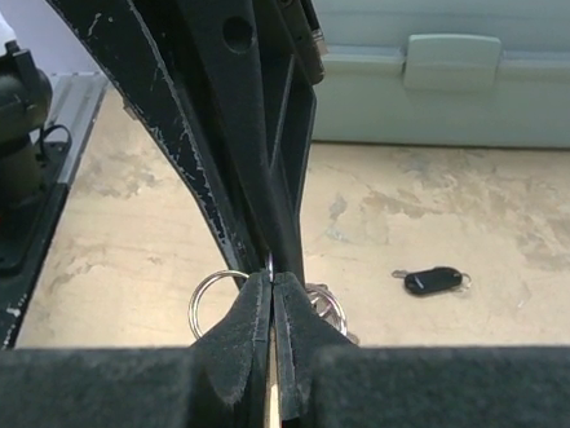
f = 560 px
[request] What's the left-right separation from the fingertips to the small black key fob seen at x=431, y=281? Round it.
[reply] right 5 inches
[request] What distance along the pointing axis separates the jaws from the small black key fob seen at x=431, y=281? Round it.
[reply] about 6 inches
